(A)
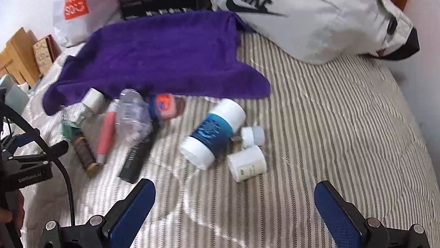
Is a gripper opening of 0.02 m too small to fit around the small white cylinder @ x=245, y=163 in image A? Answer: yes
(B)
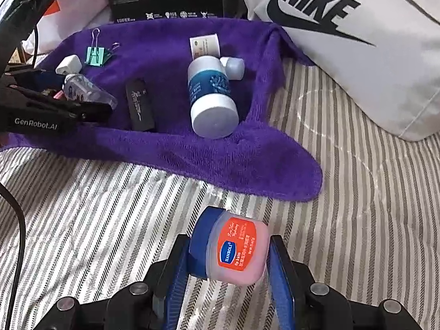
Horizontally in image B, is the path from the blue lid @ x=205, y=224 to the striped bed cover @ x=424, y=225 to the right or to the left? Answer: right
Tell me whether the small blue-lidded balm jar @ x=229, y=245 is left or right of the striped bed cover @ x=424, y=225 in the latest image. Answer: left
